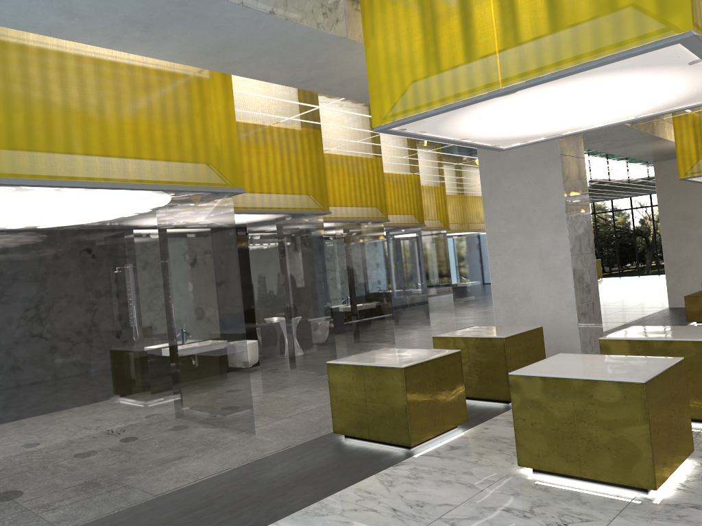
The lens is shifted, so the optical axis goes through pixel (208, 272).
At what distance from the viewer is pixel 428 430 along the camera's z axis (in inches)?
312

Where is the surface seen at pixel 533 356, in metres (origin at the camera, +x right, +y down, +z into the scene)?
(5.64, 1.47, 10.19)

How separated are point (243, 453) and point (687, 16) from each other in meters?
6.83

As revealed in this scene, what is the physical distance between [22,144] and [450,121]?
5.17m

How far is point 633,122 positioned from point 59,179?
48.8 feet

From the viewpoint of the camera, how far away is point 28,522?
21.4ft

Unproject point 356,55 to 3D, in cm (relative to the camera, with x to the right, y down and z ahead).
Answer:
(201, -293, 793)

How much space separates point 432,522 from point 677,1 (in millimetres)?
5008

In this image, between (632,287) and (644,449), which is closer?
(644,449)

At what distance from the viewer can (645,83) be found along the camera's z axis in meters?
6.15

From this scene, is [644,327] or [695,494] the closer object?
[695,494]

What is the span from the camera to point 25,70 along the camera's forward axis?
23.6 ft

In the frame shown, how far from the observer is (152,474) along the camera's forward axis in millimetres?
7807

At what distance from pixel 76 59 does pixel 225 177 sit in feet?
9.21

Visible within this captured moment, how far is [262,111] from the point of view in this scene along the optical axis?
12130 mm

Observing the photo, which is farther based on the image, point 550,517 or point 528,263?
point 528,263

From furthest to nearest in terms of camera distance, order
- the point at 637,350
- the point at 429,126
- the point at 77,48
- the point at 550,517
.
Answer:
the point at 637,350
the point at 77,48
the point at 429,126
the point at 550,517

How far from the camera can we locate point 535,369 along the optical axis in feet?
21.9

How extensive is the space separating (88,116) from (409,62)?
4.02m

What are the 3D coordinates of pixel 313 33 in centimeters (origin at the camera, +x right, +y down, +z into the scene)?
(127, -288, 705)

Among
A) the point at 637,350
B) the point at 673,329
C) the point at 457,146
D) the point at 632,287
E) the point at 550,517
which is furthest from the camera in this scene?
the point at 632,287

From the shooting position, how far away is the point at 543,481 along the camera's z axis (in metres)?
6.36

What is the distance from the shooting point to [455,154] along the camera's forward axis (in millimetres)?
19121
